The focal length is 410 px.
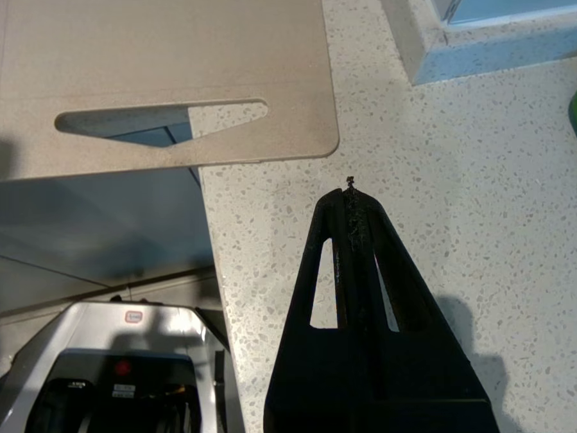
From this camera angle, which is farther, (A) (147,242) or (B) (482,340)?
(A) (147,242)

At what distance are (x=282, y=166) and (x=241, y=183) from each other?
1.25 inches

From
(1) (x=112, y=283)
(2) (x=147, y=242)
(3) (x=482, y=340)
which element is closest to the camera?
(3) (x=482, y=340)

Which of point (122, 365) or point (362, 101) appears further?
point (122, 365)

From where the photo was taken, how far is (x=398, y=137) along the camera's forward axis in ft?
0.999

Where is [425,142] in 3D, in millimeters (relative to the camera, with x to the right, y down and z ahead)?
(101, -55, 304)

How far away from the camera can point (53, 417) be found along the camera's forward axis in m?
0.853

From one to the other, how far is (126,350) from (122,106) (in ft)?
2.322

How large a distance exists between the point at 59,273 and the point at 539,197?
82.7cm

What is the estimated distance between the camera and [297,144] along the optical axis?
30.0 centimetres

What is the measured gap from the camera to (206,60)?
1.044 feet

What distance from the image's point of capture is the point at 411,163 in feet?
0.982

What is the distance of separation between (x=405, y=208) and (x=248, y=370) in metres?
0.151

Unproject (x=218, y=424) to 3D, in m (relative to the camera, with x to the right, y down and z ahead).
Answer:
(-0.142, 0.425, 0.847)

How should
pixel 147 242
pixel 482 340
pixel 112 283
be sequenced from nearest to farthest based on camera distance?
pixel 482 340
pixel 147 242
pixel 112 283

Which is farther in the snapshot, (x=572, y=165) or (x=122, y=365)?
(x=122, y=365)

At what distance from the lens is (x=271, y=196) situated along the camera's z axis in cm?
29.1

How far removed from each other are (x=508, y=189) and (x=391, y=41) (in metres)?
0.146

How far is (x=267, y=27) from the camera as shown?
12.83 inches

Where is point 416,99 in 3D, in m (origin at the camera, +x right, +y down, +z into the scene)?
(0.098, -0.089, 0.312)

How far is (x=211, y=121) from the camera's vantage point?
1.014ft

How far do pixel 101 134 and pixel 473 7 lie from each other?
0.909 ft

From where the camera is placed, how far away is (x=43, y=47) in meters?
0.320
